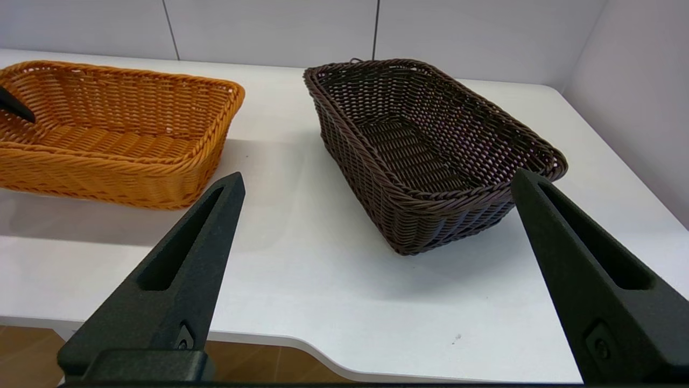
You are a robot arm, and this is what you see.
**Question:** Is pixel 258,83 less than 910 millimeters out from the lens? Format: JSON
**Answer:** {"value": true}

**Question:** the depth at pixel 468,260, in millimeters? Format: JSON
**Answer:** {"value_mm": 329}

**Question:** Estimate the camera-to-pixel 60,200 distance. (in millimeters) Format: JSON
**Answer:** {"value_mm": 378}

